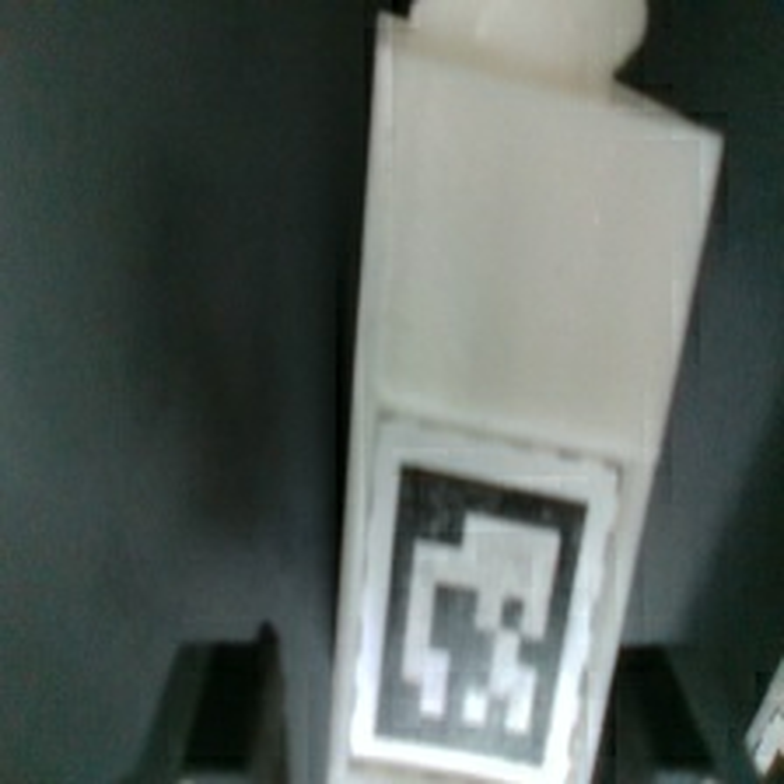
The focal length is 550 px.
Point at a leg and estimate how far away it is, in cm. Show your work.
Position in the image: (509, 386)
Opposite edges: (356, 383), (667, 404)
Apparent size = √((667 - 356)² + (404 - 383)²) = 312 px
Physical size ≈ 3.0 cm
Distance = focal length × physical size / apparent size = 550 × 3.0 / 312 = 5.3 cm
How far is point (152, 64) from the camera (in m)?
0.074
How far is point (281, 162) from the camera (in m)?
0.078
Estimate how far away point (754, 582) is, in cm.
9.7
